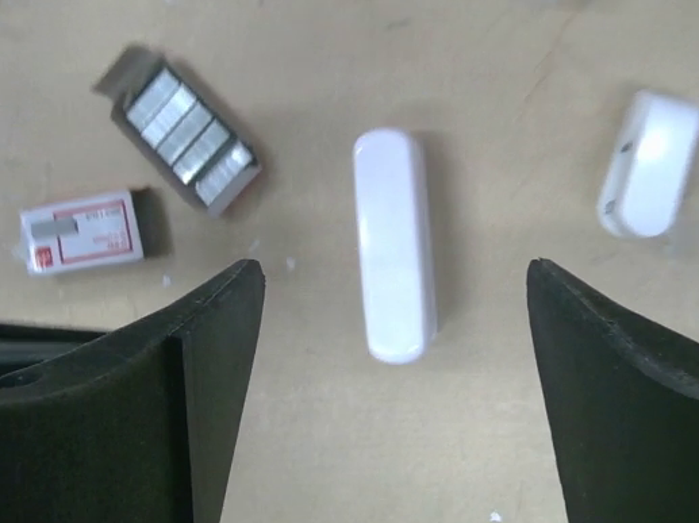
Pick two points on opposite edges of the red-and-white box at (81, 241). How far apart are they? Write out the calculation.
True size ≈ 3.6 cm
Edge pixels: (75, 199), (86, 267)
Size in the image = √((86 - 75)² + (267 - 199)²) = 69 px
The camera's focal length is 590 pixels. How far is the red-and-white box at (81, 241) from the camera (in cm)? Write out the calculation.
Depth = focal length · true size / size in the image = 590 · 3.6 / 69 = 30.8 cm
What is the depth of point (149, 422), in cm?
8.4
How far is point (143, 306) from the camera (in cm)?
31.9
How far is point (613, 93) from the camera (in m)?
0.278
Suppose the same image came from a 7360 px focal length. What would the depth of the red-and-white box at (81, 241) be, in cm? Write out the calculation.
Depth = focal length · true size / size in the image = 7360 · 3.6 / 69 = 384.0 cm
